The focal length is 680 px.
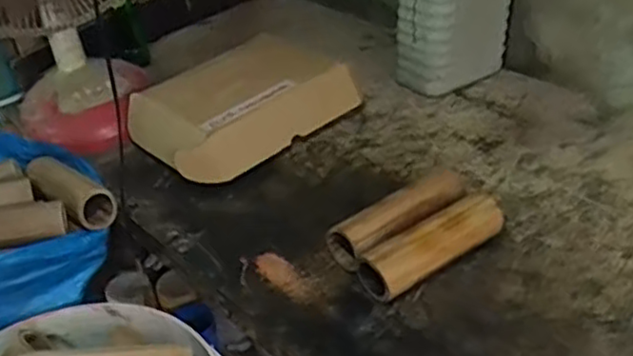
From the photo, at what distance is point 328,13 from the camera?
1.433 m

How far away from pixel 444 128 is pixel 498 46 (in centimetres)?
20.0

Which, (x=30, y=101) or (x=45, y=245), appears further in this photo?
(x=30, y=101)

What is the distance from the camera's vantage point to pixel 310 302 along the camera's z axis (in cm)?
76.0

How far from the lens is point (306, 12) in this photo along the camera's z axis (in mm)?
1476

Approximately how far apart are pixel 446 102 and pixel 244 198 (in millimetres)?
382

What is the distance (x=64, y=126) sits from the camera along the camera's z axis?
1100mm

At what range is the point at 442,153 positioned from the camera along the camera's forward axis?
982mm

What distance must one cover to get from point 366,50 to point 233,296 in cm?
60.2

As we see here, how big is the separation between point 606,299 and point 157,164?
63.3cm

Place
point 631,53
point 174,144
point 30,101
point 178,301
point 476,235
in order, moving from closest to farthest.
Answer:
point 476,235 < point 174,144 < point 631,53 < point 30,101 < point 178,301

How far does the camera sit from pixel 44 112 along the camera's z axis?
3.592ft

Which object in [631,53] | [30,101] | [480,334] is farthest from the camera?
[30,101]

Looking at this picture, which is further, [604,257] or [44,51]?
[44,51]

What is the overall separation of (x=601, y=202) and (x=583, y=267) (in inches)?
5.23

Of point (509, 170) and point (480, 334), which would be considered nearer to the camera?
point (480, 334)

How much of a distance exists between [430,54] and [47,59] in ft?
2.214

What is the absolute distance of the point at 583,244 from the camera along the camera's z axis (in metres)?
0.812

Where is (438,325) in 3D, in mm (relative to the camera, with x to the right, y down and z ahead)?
(127, 155, 724)

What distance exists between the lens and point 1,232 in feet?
2.734

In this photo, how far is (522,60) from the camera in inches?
45.67

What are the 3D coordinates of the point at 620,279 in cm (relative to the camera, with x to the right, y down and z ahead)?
(32.9, 11.1, 76.1)

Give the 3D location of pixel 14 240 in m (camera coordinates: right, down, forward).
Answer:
(-0.373, 0.077, 0.824)
